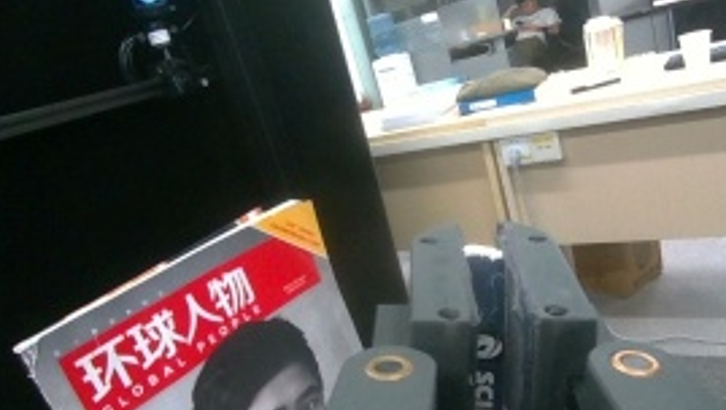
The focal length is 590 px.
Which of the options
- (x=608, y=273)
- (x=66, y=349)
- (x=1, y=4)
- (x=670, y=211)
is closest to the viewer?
(x=66, y=349)

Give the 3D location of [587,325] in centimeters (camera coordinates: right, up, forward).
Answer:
(3.0, -1.6, 7.5)

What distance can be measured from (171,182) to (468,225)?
0.880m

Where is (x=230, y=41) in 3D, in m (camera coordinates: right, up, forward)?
(-0.302, 0.377, 1.417)

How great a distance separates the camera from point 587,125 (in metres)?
1.487

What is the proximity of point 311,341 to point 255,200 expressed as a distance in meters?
1.126

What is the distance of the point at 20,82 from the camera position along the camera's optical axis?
1.178 m

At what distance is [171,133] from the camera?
4.553 feet

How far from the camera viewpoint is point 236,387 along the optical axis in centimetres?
39.5

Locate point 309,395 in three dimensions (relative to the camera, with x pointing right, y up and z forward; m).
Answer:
(-0.039, -0.142, 0.437)

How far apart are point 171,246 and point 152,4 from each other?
1.749 feet

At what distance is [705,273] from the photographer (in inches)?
74.25

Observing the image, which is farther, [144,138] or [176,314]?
[144,138]

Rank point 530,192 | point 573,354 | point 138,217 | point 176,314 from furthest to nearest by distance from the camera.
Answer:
point 530,192
point 138,217
point 176,314
point 573,354

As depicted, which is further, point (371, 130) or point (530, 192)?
point (371, 130)

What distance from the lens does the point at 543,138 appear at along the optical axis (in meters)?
1.565

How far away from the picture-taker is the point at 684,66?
4.820 feet

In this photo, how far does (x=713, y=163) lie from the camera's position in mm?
1356

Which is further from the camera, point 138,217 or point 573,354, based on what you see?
point 138,217

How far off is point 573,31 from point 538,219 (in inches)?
155.54

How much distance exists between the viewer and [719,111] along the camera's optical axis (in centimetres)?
130.5

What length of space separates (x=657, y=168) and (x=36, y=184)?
138.8 cm

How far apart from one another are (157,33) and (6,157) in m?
0.414
